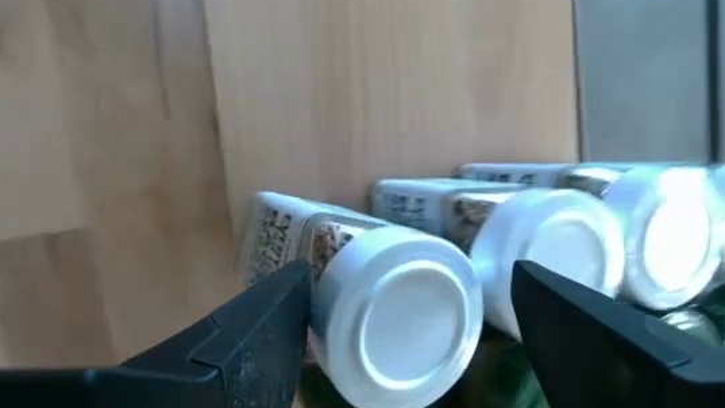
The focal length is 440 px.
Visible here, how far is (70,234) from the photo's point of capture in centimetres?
21.2

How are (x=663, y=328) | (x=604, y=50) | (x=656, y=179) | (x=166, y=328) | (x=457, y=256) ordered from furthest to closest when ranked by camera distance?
(x=604, y=50) > (x=166, y=328) > (x=656, y=179) > (x=457, y=256) > (x=663, y=328)

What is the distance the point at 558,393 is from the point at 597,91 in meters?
1.380

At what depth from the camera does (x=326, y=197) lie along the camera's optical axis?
20.5cm

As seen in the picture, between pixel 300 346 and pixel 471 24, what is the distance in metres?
0.189

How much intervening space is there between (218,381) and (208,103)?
194mm

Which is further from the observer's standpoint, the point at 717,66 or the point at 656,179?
the point at 717,66

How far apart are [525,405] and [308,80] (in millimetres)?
152

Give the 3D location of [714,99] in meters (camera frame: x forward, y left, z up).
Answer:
(1.398, -1.156, 0.343)

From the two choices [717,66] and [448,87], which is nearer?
[448,87]

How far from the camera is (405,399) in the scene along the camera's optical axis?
104 millimetres

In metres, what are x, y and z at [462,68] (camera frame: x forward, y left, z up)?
(0.222, -0.051, 0.069)

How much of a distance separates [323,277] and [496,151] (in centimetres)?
15.8

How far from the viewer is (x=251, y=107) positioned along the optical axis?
19.1cm

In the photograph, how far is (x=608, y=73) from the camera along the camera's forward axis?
125.5cm

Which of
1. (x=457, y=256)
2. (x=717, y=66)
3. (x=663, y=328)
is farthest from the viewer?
(x=717, y=66)

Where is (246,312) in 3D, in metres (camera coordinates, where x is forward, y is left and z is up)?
(0.076, 0.020, -0.019)

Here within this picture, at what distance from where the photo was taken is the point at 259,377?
0.072m

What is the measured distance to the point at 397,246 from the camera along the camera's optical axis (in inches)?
3.86

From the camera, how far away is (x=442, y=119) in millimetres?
220

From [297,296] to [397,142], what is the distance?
5.32 inches

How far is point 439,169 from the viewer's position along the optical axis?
8.76 inches

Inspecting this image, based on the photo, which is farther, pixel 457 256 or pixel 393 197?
pixel 393 197
